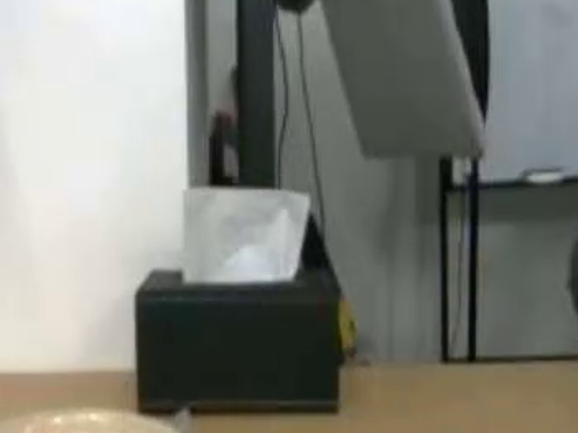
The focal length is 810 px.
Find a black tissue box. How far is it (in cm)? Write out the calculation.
Location: (224, 348)
Edges: (137, 341), (340, 341)
Apparent size = 340 − 137 = 203 px
True size ≈ 19.5 cm
Distance = focal length × true size ÷ apparent size = 810 × 19.5 ÷ 203 = 77.8 cm
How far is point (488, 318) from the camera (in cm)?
290.8
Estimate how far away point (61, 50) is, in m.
0.916
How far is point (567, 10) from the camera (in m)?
2.705
